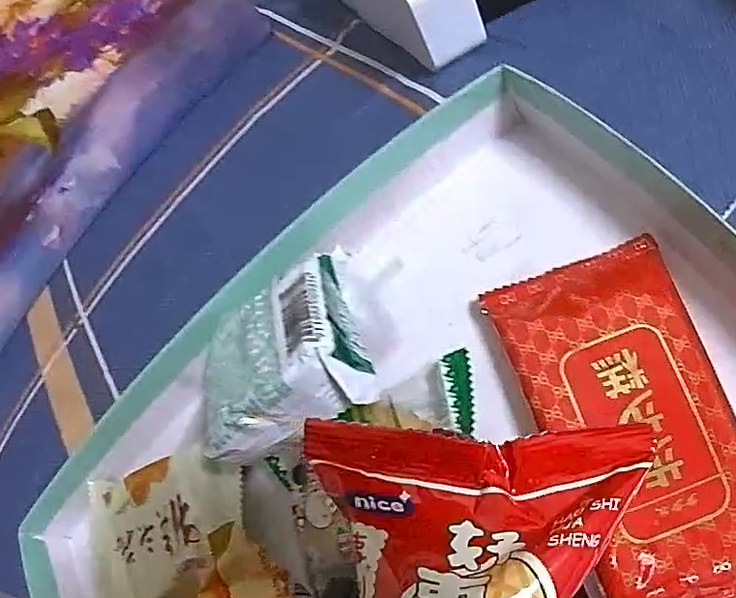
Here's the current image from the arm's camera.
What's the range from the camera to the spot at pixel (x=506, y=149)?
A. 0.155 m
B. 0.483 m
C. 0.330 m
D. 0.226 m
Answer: D
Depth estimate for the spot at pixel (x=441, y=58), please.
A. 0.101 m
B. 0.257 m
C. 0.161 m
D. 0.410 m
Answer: B
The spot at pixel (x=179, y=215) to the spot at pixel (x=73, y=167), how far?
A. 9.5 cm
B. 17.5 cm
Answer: A
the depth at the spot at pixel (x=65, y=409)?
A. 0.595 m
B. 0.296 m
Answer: B
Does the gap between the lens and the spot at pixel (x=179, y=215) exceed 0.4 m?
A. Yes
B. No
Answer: B
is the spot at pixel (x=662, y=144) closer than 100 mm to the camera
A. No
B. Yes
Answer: A
